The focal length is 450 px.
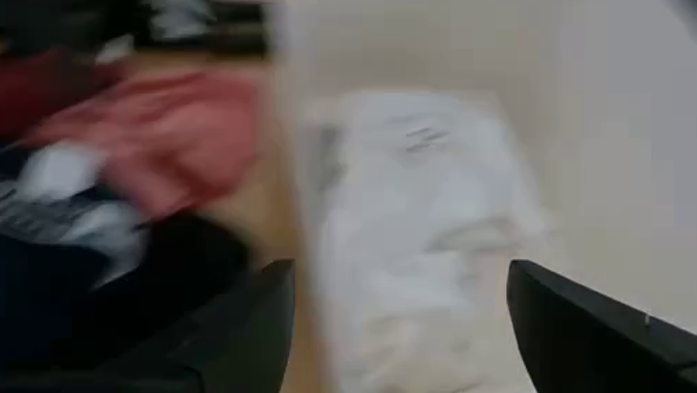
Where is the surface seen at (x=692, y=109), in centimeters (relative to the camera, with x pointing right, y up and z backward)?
(25.8, 6.5, -33.1)

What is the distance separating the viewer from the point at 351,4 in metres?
0.408

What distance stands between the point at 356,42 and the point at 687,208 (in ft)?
1.033

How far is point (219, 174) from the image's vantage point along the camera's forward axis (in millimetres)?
413

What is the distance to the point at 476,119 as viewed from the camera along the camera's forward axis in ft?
1.459

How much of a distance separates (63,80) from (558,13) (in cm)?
45.5

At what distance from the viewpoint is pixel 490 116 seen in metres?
0.451

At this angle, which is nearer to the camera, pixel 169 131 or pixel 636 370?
pixel 636 370

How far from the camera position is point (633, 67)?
14.87 inches

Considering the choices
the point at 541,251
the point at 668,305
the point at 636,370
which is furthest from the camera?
the point at 541,251

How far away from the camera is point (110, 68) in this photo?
16.88 inches

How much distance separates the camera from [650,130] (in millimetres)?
364

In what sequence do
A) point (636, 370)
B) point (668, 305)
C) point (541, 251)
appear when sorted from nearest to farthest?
point (636, 370)
point (668, 305)
point (541, 251)

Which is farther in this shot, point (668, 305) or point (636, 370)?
point (668, 305)

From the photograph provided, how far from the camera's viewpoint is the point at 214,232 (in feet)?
1.296

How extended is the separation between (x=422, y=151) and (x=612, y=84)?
180mm

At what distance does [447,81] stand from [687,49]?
0.224m

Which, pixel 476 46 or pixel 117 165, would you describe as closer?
pixel 117 165

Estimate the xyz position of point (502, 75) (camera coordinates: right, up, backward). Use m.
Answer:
(0.174, 0.135, -0.506)

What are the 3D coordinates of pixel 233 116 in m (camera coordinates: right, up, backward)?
(-0.115, 0.079, -0.455)

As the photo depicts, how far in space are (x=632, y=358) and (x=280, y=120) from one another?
1.519 ft

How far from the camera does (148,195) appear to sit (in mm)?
364

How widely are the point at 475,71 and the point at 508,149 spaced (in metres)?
0.105
